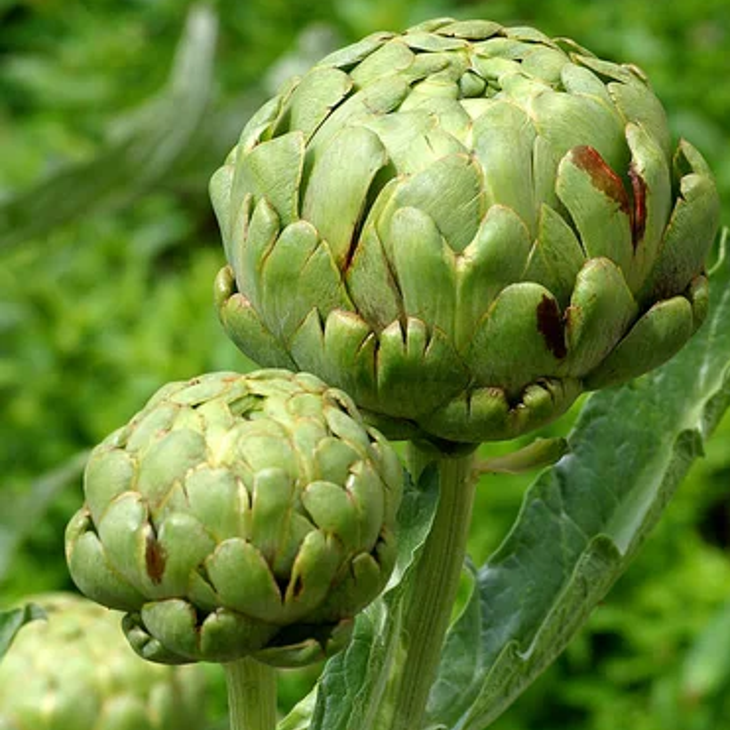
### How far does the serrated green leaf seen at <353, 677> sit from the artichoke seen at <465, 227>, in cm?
11.0 cm

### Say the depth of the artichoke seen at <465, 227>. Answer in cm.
61.2 cm

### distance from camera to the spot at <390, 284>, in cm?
61.6 cm

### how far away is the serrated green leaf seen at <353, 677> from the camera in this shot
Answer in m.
0.649 m

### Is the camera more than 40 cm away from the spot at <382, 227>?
Yep

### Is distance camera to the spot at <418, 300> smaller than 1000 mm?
Yep

